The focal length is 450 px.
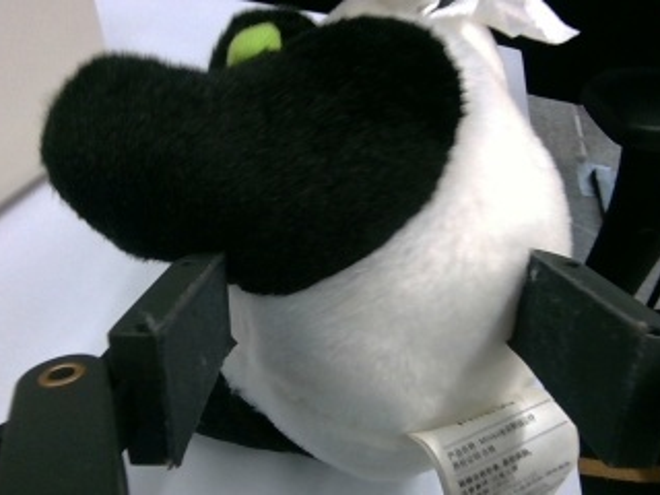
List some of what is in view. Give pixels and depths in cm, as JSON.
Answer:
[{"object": "plush toy", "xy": [390, 279], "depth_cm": 11.2}]

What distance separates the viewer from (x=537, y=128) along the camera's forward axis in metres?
1.557

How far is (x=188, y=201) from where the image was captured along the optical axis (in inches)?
4.24

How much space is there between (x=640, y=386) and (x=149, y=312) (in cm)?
7.7

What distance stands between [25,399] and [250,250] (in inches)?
2.12

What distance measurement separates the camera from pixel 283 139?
109mm

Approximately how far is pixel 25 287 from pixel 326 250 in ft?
0.628

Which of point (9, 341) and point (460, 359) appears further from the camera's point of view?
point (9, 341)

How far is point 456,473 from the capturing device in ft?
0.317

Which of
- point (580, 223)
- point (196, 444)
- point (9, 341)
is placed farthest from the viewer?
point (580, 223)

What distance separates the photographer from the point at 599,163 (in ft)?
4.786

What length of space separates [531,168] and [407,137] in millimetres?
39

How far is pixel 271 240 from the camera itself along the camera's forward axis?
0.358 ft

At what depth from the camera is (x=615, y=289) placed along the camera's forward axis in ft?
0.263

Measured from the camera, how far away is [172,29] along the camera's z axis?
397 mm

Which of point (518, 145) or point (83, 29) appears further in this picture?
point (83, 29)

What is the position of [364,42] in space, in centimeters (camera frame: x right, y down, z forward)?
(0.8, -5.1, 11.0)

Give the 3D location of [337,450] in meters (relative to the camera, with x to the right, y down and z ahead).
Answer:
(0.002, 0.060, 0.131)
